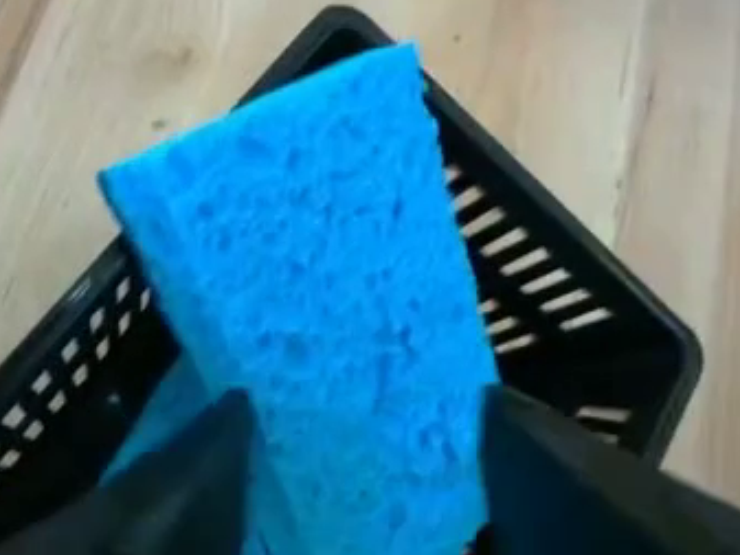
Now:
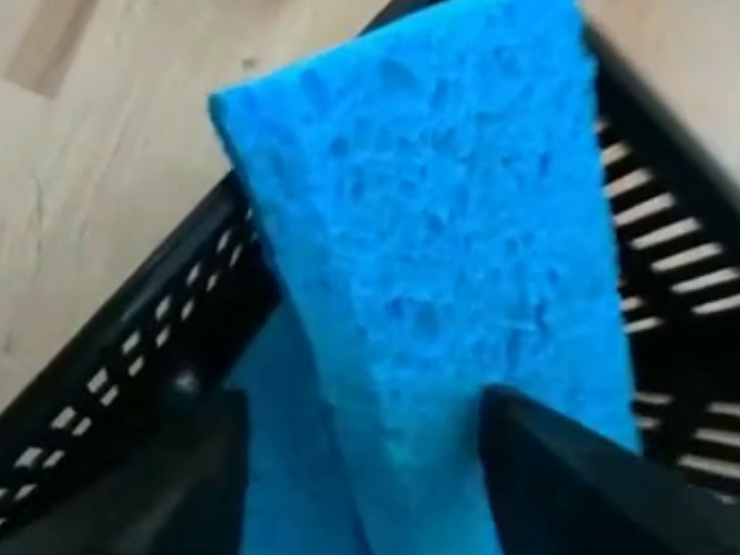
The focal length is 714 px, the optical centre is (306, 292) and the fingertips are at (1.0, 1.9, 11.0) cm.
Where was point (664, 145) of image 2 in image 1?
[511, 187]
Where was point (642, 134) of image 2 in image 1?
[491, 179]
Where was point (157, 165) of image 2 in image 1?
[76, 220]
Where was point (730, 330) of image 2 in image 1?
[591, 342]
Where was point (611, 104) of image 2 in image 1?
[459, 155]
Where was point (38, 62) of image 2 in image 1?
out of view
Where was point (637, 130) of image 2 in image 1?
[487, 175]
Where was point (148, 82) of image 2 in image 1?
[66, 146]
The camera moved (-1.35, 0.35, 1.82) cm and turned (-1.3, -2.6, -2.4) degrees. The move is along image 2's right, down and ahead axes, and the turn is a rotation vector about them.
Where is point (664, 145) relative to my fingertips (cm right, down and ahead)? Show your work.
Same point in image 1: (511, 187)
Lens distortion: small
Corrected for the turn = (511, 187) rotated by (1.3, 2.6, 2.4) degrees = (552, 178)
Disparity in x = 552 - 664 = -112 px
Pixels from centre = 552 - 306 = 246 px
Depth = (focal length × move right - pixels from centre × move ahead) / disparity = (714 × (-1.35) - 246 × 1.82) / (-112) = (-963.9 - 447.72) / (-112) = -1411.62 / (-112) = 12.6 cm
Right of the camera = (x - centre x) × depth / focal length = (664 - 306) × 12.6 / 714 = 6.3 cm
Down from the camera = (y - centre y) × depth / focal length = (145 - 292) × 12.6 / 714 = -2.6 cm
Offset = (right, down, depth) - fingertips = (6.3, -2.6, 12.6) - (1.0, 1.9, 11.0) = (5.3, -4.5, 1.6) cm
Between the fingers? no
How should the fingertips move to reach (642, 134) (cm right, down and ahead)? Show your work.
Same point in image 1: (491, 179)
Lens distortion: small
Corrected for the turn = (491, 179) rotated by (1.3, 2.6, 2.4) degrees = (532, 169)
Disparity in x = 532 - 642 = -110 px
Pixels from centre = 532 - 306 = 226 px
Depth = (focal length × move right - pixels from centre × move ahead) / disparity = (714 × (-1.35) - 226 × 1.82) / (-110) = (-963.9 - 411.32) / (-110) = -1375.22 / (-110) = 12.5 cm
Right of the camera = (x - centre x) × depth / focal length = (642 - 306) × 12.5 / 714 = 5.9 cm
Down from the camera = (y - centre y) × depth / focal length = (134 - 292) × 12.5 / 714 = -2.8 cm
Offset = (right, down, depth) - fingertips = (5.9, -2.8, 12.5) - (1.0, 1.9, 11.0) = (4.9, -4.7, 1.5) cm
Between the fingers? no
